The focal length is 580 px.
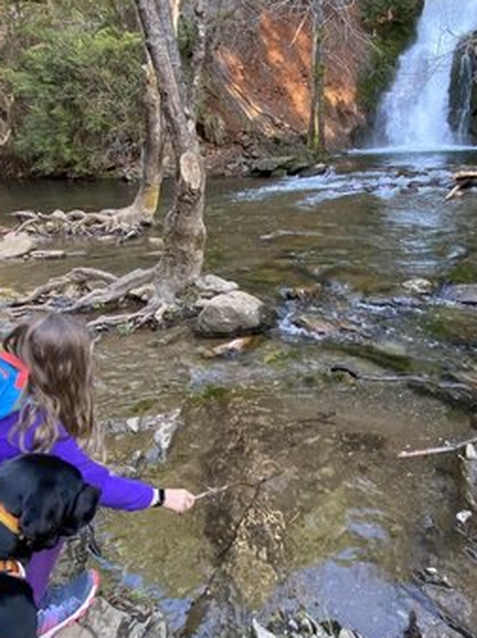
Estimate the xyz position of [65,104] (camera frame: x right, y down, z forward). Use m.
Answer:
(-4.52, -5.68, 15.94)

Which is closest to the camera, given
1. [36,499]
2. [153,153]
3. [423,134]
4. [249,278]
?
[36,499]

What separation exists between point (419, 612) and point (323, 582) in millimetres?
440

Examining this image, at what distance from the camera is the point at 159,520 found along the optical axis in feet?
10.0

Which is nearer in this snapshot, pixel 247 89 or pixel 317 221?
pixel 317 221

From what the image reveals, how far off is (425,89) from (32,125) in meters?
12.2

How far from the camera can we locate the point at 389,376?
4.46 metres

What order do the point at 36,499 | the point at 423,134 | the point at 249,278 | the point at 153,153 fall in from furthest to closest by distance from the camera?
1. the point at 423,134
2. the point at 153,153
3. the point at 249,278
4. the point at 36,499

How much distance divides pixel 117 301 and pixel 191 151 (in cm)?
185

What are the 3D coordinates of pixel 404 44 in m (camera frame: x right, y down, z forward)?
(6.26, -10.31, 21.00)

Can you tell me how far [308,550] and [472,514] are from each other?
91 cm

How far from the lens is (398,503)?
3.06 meters

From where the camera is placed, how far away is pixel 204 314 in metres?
5.52

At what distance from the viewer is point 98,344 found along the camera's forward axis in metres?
5.48

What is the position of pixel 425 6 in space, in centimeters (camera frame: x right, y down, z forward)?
(722, -1204, 2148)

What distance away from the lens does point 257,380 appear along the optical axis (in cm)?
460

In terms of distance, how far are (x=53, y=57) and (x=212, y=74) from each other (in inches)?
204

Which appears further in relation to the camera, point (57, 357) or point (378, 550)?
point (378, 550)

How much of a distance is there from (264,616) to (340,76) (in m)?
20.9

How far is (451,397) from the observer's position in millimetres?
4088

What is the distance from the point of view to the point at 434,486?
317 cm

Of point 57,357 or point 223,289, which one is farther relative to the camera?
point 223,289

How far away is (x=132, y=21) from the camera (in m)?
14.9
